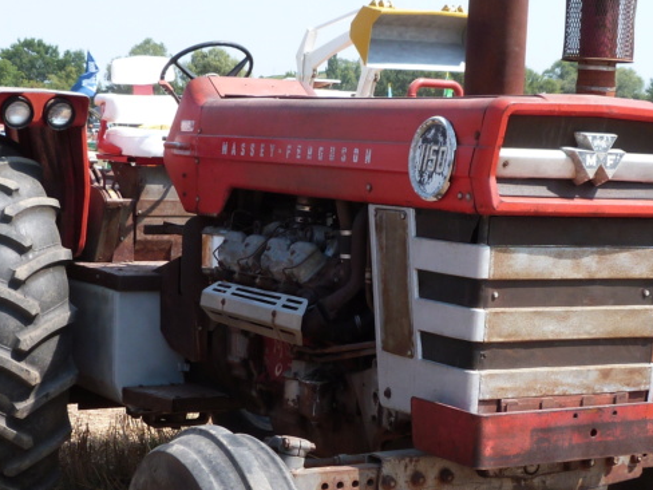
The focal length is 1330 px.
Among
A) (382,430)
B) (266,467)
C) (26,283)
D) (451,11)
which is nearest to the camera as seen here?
(266,467)

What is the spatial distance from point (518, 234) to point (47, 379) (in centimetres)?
192

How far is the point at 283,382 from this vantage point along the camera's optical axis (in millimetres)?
4351

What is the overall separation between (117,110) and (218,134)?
398 cm

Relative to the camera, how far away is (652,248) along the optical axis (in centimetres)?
356

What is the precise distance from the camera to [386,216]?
143 inches

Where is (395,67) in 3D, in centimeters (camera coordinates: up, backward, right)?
(92, -698, 36)

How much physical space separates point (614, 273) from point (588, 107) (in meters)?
0.46

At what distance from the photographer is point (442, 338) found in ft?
11.3

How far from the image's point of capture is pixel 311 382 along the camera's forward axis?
13.4 feet

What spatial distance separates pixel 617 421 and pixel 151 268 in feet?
7.22

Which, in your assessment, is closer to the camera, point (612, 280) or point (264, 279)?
point (612, 280)

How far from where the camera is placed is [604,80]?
12.4 ft

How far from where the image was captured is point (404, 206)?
355 cm

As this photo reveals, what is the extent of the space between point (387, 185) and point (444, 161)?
301 mm

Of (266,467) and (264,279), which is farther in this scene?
(264,279)

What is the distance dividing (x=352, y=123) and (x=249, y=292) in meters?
0.73

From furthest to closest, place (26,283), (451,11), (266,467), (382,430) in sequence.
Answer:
(451,11), (26,283), (382,430), (266,467)

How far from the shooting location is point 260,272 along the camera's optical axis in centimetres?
424

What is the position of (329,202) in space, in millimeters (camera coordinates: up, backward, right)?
(130, -4127, 10)

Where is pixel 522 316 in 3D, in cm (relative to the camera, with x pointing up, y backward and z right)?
(-18, -337, 50)

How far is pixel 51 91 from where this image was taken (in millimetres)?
5149

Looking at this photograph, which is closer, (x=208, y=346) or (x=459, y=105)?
(x=459, y=105)
